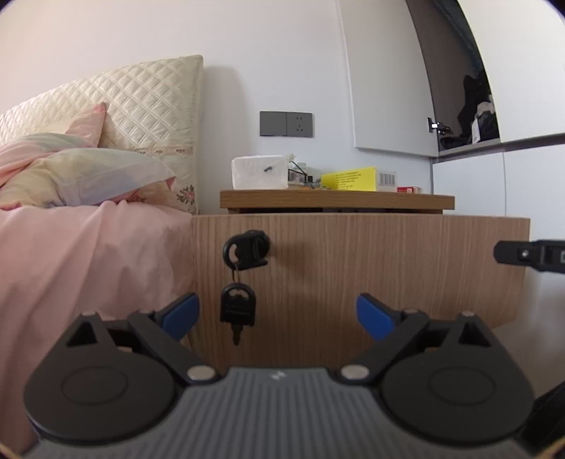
the point at (306,311) camera distance	20.9 cm
the point at (227,81) depth value	76.3 cm
the point at (384,347) depth (from camera)	7.0 cm
the point at (299,115) depth estimate	80.3 cm
